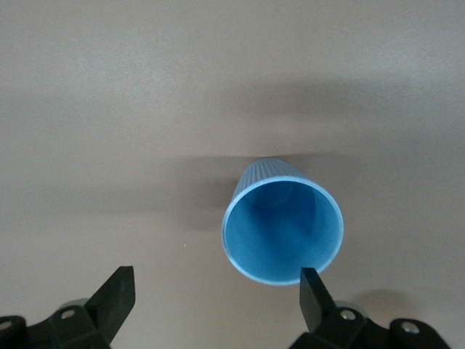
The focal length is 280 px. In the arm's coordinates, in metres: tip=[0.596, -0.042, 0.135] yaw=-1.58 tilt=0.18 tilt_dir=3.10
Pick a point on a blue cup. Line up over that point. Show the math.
Blue cup: at (283, 227)
Going straight down, the gripper lands at: (225, 202)
Error right in the picture ≈ 0.055 m
Error up in the picture ≈ -0.012 m
Picture right, in the arm's axes = (cos(yaw), sin(yaw)) = (cos(-1.58), sin(-1.58)) = (-0.009, -1.000)
Picture up, in the arm's axes = (-sin(yaw), cos(yaw)) = (1.000, -0.009)
Move = error right · picture right + error up · picture up = 0.055 · (-0.009, -1.000) + (-0.012) · (1.000, -0.009) = (-0.012, -0.055) m
Target = tip + move = (0.596, -0.042) + (-0.012, -0.055) = (0.584, -0.097) m
Distance to move = √((-0.012)² + (-0.055)²) = 0.056 m
Already lined up (within 0.02 m)? 0.056 ≥ 0.02, so no
